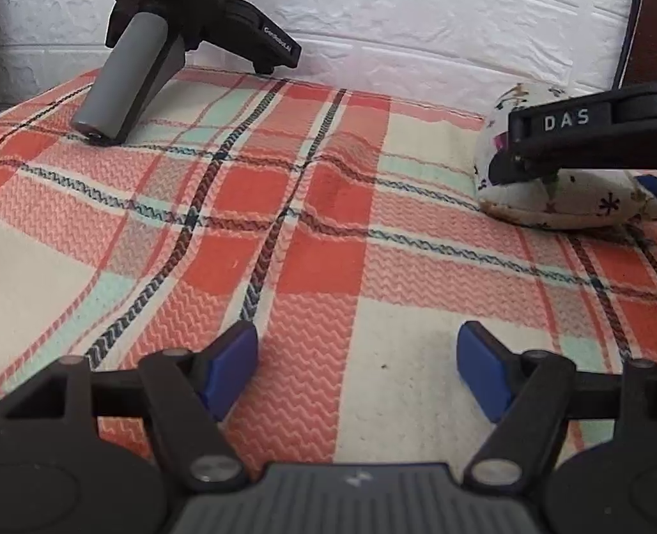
plaid cloth position in the image	(304,224)
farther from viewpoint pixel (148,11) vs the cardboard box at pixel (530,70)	Not in view
pixel of the grey handle	(158,25)
